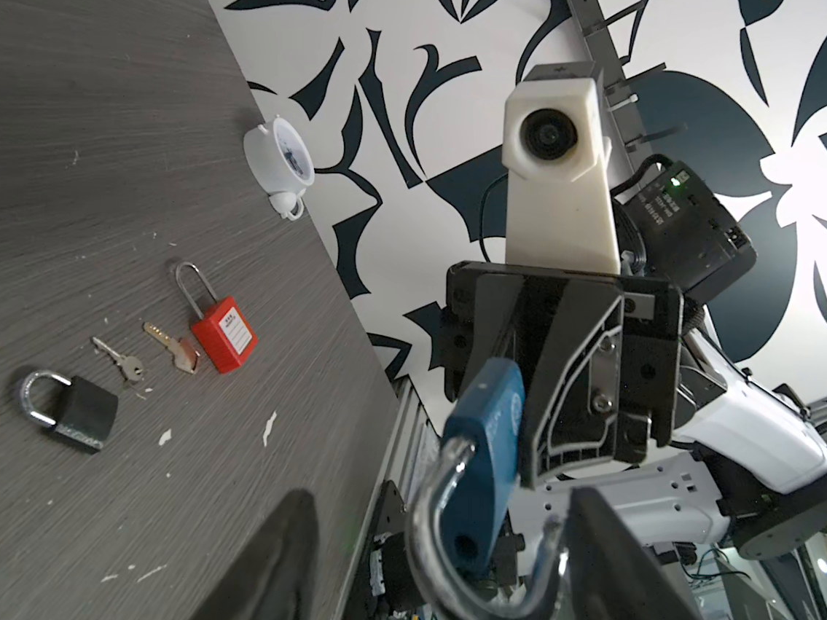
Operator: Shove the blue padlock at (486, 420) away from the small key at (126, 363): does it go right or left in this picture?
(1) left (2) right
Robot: (2) right
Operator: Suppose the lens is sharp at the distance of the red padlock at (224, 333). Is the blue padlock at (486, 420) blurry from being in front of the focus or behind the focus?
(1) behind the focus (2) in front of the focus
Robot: (2) in front of the focus
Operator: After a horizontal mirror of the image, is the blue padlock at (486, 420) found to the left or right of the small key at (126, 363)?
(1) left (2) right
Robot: (1) left
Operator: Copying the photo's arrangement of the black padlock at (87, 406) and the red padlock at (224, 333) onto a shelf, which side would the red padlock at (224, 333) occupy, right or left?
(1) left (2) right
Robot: (2) right
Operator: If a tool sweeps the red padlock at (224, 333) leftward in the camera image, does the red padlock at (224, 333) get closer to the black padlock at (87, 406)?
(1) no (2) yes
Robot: (2) yes
